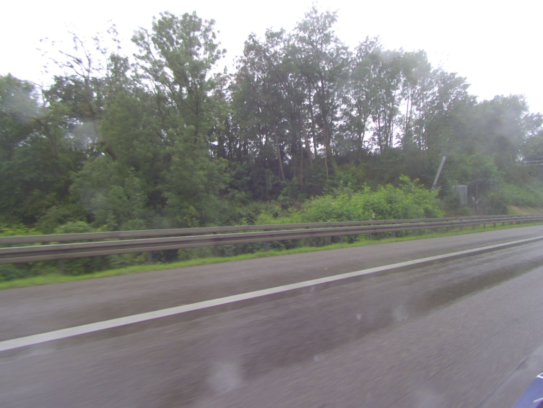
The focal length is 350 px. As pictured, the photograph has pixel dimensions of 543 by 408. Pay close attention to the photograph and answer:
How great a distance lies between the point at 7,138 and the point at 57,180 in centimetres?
694

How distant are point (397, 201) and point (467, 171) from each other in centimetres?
2412

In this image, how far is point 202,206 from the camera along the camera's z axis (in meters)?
21.9

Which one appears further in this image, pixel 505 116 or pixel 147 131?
pixel 505 116

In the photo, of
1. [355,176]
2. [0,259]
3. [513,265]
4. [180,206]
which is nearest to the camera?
[0,259]

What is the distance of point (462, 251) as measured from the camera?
11.6 metres

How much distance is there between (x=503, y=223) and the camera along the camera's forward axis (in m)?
27.2

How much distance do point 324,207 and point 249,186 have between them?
104ft

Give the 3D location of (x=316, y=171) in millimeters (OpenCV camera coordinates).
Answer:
(5951, -4156, 46694)

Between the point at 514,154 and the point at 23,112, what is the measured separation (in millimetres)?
68632

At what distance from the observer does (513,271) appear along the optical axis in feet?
26.3

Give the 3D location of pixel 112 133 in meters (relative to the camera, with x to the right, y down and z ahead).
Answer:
(-10.69, -4.55, 23.47)

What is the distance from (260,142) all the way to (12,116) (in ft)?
96.4

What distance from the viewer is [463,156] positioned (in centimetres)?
4277

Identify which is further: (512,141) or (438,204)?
(512,141)

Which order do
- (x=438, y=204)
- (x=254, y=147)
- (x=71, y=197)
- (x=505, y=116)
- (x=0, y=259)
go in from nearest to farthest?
(x=0, y=259) → (x=438, y=204) → (x=71, y=197) → (x=254, y=147) → (x=505, y=116)

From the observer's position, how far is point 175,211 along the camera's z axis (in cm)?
2047

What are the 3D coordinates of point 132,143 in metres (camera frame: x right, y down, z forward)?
(-9.66, -4.02, 24.16)

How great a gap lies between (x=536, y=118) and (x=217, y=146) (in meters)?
55.6

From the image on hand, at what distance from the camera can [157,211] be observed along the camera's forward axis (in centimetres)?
2442

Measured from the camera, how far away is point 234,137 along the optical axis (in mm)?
56155

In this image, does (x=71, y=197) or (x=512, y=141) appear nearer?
(x=71, y=197)

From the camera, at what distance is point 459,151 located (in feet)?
138
